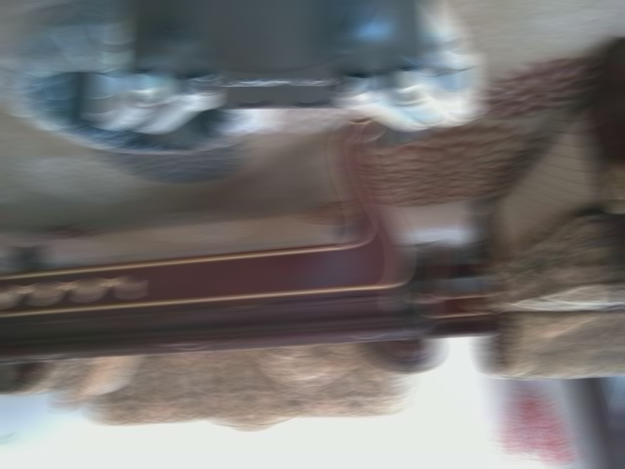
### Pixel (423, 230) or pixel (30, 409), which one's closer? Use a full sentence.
Between pixel (423, 230) and pixel (30, 409), the nearer to the camera turns out to be pixel (423, 230).

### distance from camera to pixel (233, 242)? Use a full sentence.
As far as I can tell, pixel (233, 242) is 1.91 m from the camera.

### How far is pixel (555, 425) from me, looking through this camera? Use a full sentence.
Pixel (555, 425) is at a depth of 2.28 m.

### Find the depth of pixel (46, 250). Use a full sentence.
The distance from the camera to pixel (46, 250) is 1.84 m.

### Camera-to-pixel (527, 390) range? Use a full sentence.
Seen from the camera, pixel (527, 390) lies at a depth of 2.40 m.

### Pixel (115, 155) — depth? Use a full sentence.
The distance between the lens and pixel (115, 155) is 1.02 m.

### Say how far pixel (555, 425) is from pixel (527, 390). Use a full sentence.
As the crow flies, pixel (555, 425) to pixel (527, 390) is 0.22 m.

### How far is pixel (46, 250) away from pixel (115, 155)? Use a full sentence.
As the crow flies, pixel (46, 250) to pixel (115, 155) is 1.16 m.

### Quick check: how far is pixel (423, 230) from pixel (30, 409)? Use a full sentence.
The Euclidean distance from pixel (423, 230) to pixel (30, 409) measures 3.16 m.

